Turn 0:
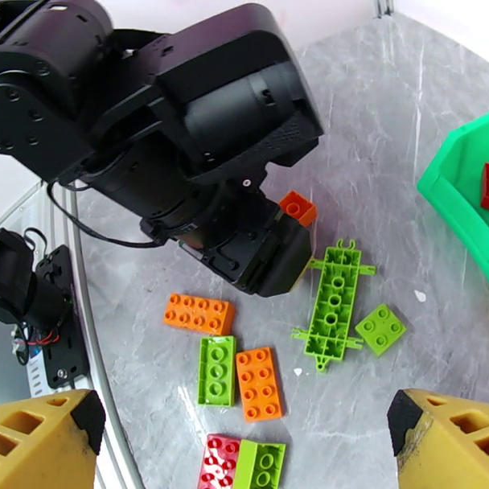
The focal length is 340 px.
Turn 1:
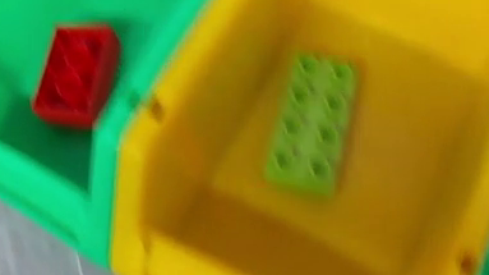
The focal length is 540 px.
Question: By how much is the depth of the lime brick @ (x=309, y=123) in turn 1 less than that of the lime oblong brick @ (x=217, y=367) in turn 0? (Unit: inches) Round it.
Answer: 2

